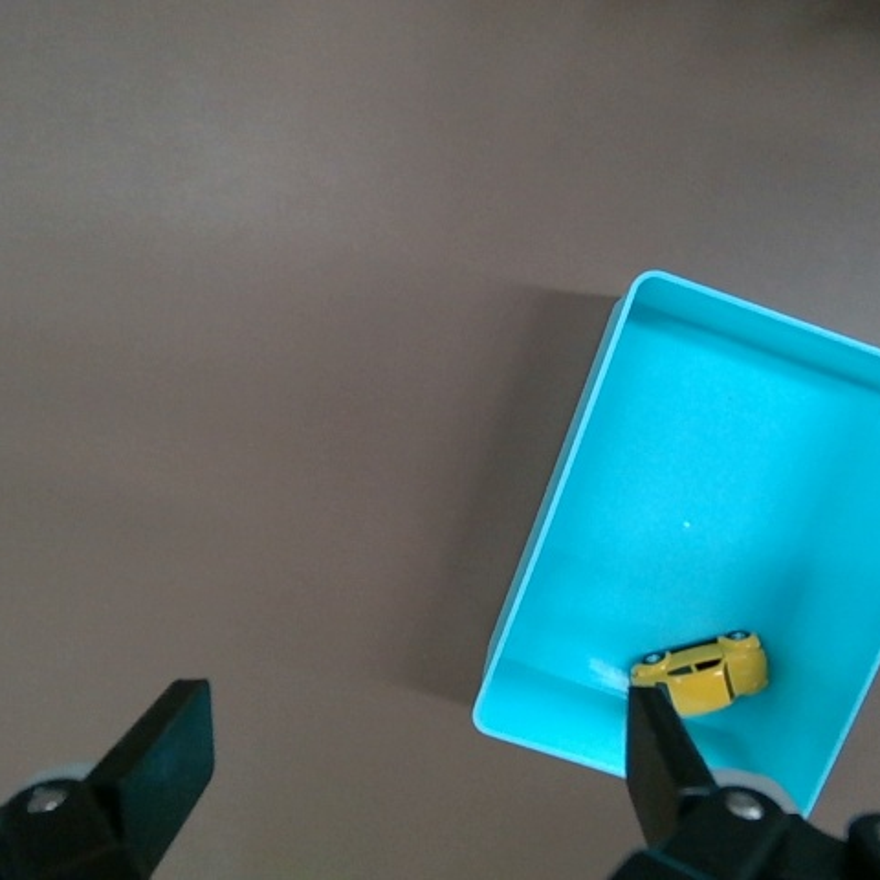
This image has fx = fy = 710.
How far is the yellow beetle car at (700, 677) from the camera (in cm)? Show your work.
Real span ~ 5.0 cm
Endpoints: (692, 644), (710, 711)
Apparent span = sqrt((710 - 692)**2 + (711 - 644)**2) = 69 px
Distance from the camera = focal length * real span / apparent span = 710 * 5.0 / 69 = 51.4 cm
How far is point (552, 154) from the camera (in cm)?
50.5
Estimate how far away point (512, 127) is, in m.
0.503
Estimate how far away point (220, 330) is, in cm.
53.0
